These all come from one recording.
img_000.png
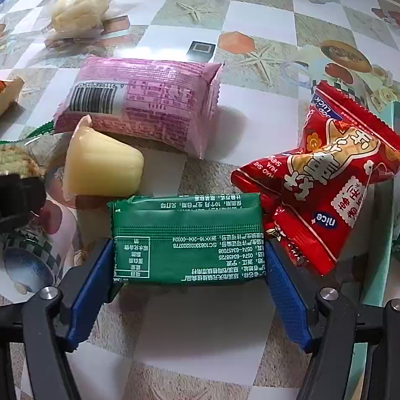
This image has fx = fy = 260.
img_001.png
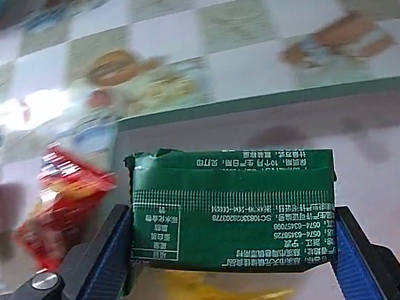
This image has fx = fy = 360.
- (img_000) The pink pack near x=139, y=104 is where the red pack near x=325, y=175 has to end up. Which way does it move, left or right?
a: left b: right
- a
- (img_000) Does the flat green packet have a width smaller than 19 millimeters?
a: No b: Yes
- a
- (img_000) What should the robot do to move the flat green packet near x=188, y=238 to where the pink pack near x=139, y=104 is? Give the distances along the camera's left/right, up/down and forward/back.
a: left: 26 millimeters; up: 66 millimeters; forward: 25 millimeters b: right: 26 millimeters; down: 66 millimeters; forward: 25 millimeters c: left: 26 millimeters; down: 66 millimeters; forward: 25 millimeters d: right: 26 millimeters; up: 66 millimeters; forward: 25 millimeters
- a
